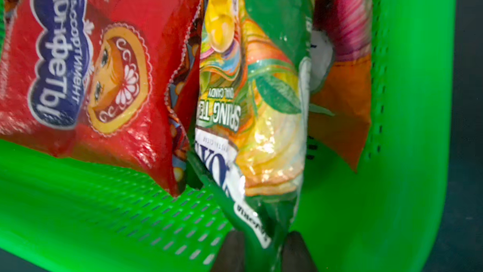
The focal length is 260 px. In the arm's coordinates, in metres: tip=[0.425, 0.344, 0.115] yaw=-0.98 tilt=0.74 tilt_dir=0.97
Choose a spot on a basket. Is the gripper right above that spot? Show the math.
Basket: at (414, 132)
Spot straight below the gripper: (252, 251)
Error right in the picture ≈ 0.056 m
Error up in the picture ≈ 0.039 m
Picture right, in the arm's axes = (cos(yaw), sin(yaw)) = (cos(-0.98), sin(-0.98)) = (0.557, -0.830)
Picture up, in the arm's axes = (-sin(yaw), cos(yaw)) = (0.830, 0.557)
Move = error right × picture right + error up × picture up = 0.056 × (0.557, -0.830) + 0.039 × (0.830, 0.557) = (0.064, -0.025) m
New position = tip + move = (0.425, 0.344) + (0.064, -0.025) = (0.489, 0.319) m
Distance to move = √(0.064² + (-0.025)²) = 0.069 m
Lined up (within 0.02 m)? 0.069 ≥ 0.02, so no
